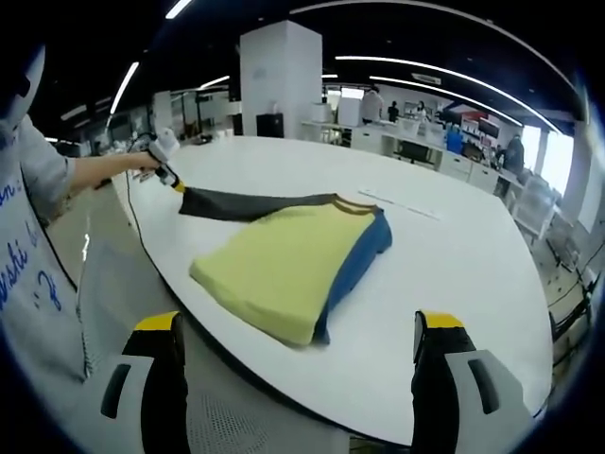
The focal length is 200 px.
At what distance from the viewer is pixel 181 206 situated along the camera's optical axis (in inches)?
21.47

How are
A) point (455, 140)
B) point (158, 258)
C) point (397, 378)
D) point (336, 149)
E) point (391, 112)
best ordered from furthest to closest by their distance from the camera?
point (391, 112)
point (455, 140)
point (336, 149)
point (158, 258)
point (397, 378)

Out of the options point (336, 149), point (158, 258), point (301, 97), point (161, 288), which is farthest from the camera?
point (301, 97)

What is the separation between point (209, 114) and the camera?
5348 millimetres

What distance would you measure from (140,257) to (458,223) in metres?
0.895

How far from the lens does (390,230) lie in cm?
43.9

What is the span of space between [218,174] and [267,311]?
695mm

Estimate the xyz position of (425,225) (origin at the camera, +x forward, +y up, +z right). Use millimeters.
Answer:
(471, 5, 350)

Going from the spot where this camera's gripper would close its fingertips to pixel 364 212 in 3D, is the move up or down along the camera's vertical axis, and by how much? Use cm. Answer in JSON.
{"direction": "up", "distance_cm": 9.6}

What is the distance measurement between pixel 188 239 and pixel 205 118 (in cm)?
668.3

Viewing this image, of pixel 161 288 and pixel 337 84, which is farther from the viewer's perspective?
pixel 337 84

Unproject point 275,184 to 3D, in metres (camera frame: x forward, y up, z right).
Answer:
(0.670, 0.145, -0.078)

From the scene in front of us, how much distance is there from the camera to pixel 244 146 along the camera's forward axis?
1250 mm

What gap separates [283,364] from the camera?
0.703 feet

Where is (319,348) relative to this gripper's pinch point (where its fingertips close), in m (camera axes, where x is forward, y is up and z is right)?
(0.106, -0.108, 0.018)

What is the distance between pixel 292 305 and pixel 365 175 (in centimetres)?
65.7

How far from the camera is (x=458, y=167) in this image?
1.652 m

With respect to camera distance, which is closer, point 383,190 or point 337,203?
point 337,203

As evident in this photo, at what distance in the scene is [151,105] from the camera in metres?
4.080

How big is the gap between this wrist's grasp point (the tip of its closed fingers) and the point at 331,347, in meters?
0.155

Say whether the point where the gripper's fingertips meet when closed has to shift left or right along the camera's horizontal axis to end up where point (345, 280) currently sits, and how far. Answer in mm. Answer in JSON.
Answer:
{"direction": "right", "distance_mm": 60}

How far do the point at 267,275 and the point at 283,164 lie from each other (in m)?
0.651

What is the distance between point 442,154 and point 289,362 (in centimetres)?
245.7

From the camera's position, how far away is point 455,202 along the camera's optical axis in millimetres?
596

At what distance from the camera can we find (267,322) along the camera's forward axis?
0.255 m

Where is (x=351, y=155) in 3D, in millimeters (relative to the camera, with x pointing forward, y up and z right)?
(1013, 391, 286)
